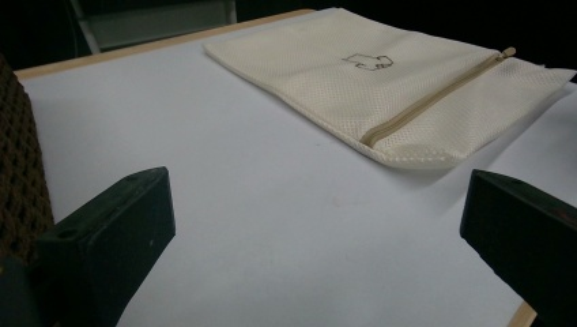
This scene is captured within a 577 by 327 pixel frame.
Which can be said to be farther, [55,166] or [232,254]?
[55,166]

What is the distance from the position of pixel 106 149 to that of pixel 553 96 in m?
0.497

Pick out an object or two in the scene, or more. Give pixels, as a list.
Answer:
- mesh laundry bag [380,82]

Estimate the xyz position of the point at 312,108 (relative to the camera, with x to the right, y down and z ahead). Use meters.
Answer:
(0.025, -0.060, 0.320)

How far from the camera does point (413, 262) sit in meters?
0.194

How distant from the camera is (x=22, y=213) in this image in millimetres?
162

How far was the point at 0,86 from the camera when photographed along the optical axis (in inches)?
9.47

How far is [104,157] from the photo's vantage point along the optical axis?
0.263 metres

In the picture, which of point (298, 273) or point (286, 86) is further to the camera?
point (286, 86)

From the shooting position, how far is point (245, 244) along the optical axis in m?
0.202

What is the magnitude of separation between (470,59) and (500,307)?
1.055 ft

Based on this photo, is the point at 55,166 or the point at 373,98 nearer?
the point at 55,166

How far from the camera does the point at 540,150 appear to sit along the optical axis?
0.928 feet

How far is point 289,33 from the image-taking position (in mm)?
491

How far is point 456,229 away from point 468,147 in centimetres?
8.8

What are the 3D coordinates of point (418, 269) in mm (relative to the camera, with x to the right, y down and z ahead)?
(84, 68, 191)

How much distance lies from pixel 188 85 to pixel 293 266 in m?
0.268

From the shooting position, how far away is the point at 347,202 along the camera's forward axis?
23.0 cm
